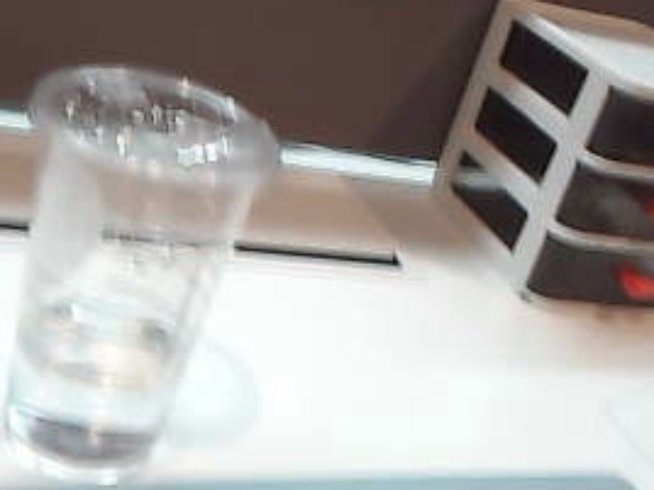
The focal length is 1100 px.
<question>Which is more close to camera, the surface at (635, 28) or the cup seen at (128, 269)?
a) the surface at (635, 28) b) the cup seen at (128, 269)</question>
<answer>b) the cup seen at (128, 269)</answer>
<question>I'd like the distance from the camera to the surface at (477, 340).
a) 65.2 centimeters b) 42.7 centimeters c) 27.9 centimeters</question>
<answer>a) 65.2 centimeters</answer>
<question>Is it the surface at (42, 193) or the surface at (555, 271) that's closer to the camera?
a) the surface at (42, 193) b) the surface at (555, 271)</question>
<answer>a) the surface at (42, 193)</answer>
